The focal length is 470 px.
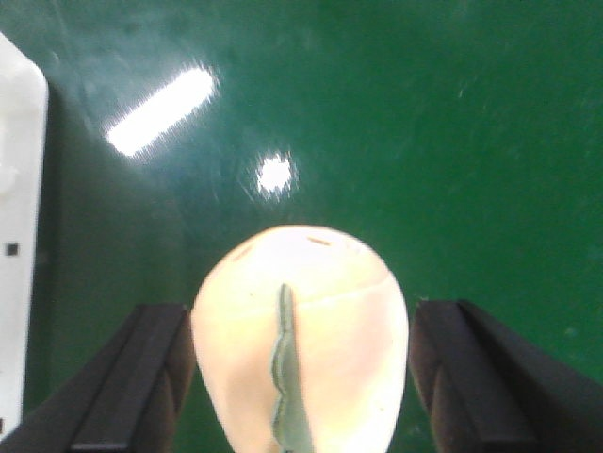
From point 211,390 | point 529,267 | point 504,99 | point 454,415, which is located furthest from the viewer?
point 504,99

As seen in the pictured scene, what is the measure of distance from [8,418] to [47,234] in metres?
0.09

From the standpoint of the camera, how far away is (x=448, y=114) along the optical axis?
0.770 feet

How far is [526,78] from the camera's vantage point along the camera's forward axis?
0.24 m

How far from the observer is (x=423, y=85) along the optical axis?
0.24 metres

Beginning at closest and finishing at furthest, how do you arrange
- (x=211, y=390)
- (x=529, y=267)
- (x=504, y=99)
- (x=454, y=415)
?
(x=454, y=415), (x=211, y=390), (x=529, y=267), (x=504, y=99)

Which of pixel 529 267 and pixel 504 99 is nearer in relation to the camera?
pixel 529 267

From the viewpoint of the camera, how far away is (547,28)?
0.803 feet

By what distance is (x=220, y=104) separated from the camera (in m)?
0.25

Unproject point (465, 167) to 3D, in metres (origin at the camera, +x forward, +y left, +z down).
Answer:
(0.226, -0.078, -0.021)

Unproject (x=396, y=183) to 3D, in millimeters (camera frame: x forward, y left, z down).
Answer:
(227, -45, -13)

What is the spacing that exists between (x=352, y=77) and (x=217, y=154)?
81mm

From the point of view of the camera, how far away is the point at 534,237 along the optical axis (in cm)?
21.5

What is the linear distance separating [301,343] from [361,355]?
0.057 feet

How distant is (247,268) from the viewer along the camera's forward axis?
0.14 meters

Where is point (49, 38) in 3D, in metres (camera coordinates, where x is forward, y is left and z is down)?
(0.260, 0.141, -0.096)

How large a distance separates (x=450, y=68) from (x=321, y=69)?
0.218 feet

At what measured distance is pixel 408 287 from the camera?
21.3 cm

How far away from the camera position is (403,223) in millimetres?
221

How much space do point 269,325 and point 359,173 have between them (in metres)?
0.12

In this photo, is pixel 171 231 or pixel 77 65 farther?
pixel 77 65

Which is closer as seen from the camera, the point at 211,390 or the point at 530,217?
the point at 211,390

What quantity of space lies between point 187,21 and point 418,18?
12.6cm
